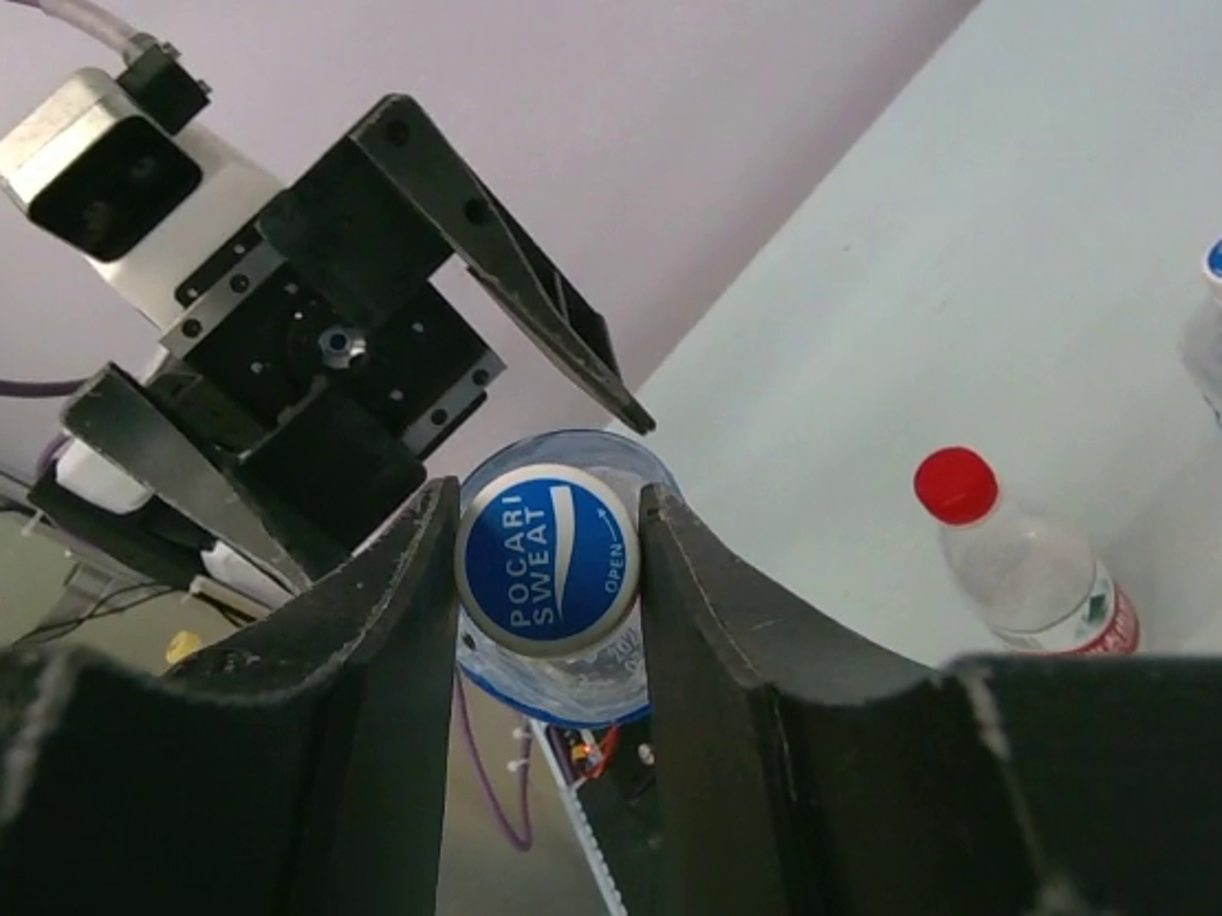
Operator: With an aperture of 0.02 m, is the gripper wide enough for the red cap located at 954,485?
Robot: no
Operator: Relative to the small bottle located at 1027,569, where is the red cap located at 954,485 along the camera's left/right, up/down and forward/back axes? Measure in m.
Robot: 0.041 m to the left / 0.039 m up / 0.017 m back
